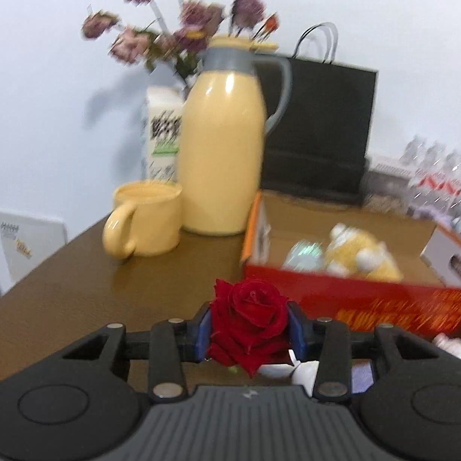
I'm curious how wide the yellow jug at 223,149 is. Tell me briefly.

About 5.0 in.

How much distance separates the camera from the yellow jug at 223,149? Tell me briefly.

About 15.1 in.

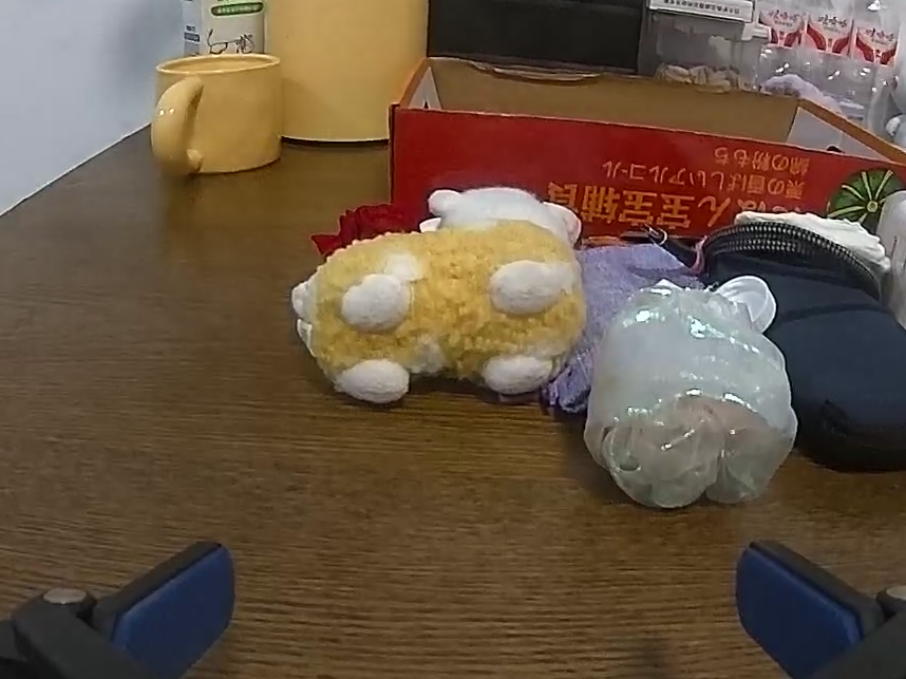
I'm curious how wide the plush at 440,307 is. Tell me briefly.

About 4.1 in.

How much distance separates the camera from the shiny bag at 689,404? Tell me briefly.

About 8.4 in.

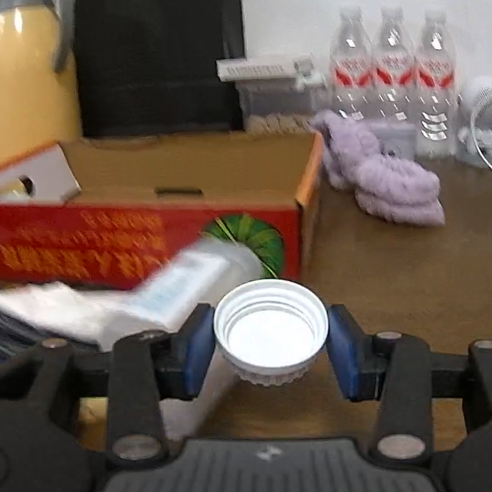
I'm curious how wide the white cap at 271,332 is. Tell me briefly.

About 1.2 in.

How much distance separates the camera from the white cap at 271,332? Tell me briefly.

About 5.0 in.

